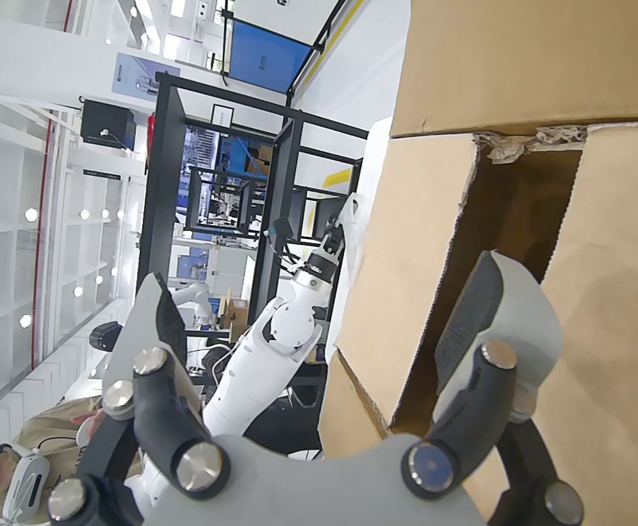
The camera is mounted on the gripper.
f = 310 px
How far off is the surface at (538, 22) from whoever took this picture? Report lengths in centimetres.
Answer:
13.0 centimetres
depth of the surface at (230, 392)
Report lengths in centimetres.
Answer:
55.6 centimetres
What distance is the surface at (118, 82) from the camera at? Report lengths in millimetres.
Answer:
2985 millimetres
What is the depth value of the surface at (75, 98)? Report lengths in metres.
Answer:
2.985 metres
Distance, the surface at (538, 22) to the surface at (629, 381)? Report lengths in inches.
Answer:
6.3 inches
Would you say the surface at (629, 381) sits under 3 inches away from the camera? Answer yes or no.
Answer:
No
